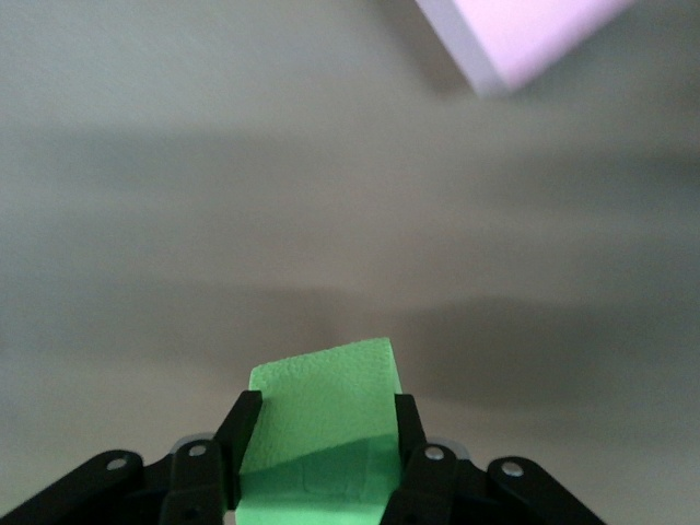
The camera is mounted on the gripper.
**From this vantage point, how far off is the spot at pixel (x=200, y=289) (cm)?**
26.6 cm

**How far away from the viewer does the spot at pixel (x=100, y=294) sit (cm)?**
27.1 cm

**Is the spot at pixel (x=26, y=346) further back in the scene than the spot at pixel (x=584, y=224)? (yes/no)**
yes

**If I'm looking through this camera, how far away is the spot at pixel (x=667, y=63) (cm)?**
20.6 cm

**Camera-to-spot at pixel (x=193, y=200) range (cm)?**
24.6 cm

